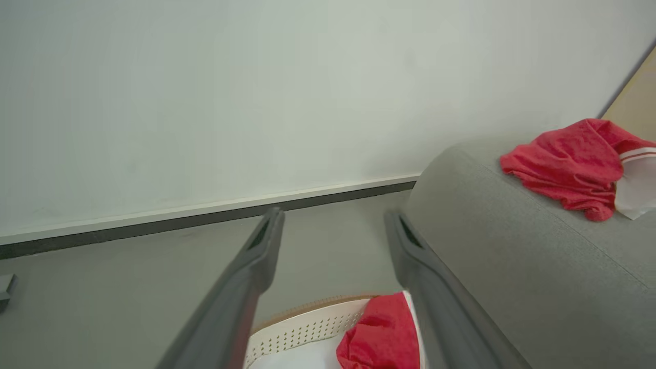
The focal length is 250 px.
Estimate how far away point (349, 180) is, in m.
0.811
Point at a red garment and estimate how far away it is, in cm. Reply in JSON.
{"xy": [566, 165], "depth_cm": 38.2}
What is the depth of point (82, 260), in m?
0.537
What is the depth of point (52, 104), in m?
0.390
